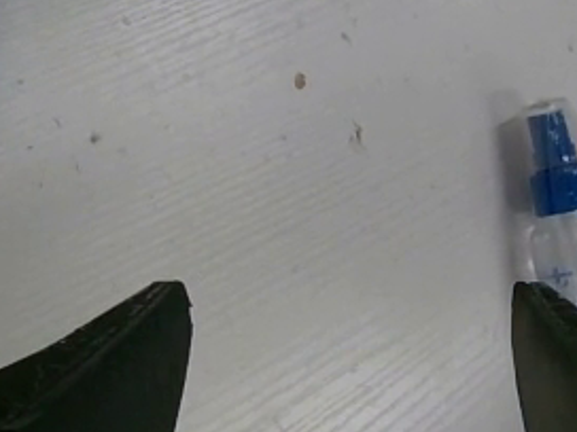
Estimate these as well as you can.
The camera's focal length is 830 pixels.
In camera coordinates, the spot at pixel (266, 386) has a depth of 263 millimeters.
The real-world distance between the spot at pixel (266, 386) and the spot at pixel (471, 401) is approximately 79 millimeters.
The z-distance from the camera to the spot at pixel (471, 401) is 292 millimeters.
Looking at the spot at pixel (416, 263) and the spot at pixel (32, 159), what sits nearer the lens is the spot at pixel (32, 159).
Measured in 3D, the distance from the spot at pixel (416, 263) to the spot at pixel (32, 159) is 130 millimeters.
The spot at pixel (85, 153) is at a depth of 249 millimeters.
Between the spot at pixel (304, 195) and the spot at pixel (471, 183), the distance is 68 millimeters.
